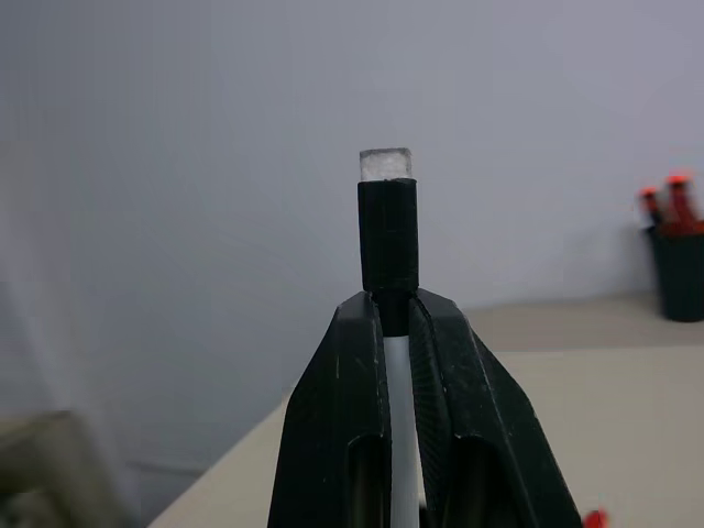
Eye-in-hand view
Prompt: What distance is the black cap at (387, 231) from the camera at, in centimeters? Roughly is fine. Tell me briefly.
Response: From the lens, the black cap at (387, 231) is about 10 cm away.

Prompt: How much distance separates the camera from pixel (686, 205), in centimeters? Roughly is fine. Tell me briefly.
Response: The z-distance from the camera to pixel (686, 205) is 54 cm.

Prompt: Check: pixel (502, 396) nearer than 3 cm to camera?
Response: No

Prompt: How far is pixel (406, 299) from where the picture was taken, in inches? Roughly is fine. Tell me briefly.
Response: In camera coordinates, pixel (406, 299) has a depth of 4 in.

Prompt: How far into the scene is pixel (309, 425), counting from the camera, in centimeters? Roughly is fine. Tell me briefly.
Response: The distance from the camera to pixel (309, 425) is 6 cm.

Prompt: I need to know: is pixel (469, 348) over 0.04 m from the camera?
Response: Yes

